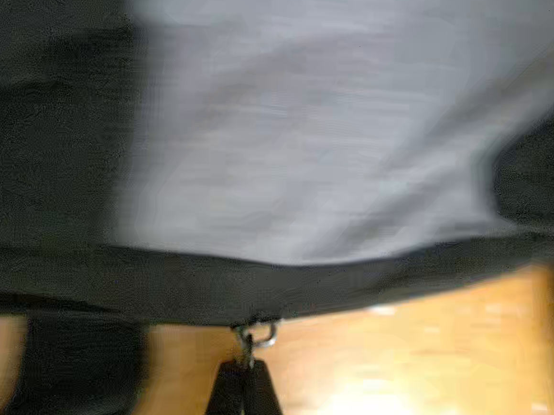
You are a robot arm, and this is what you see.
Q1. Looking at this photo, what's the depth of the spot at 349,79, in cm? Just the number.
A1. 9.0

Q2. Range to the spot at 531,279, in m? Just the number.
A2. 0.129

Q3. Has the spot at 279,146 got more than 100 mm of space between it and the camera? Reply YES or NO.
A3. NO.

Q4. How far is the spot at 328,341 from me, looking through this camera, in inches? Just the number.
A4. 4.2

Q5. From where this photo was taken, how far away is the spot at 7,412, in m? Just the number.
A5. 0.080

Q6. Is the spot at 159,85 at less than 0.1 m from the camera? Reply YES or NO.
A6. YES.

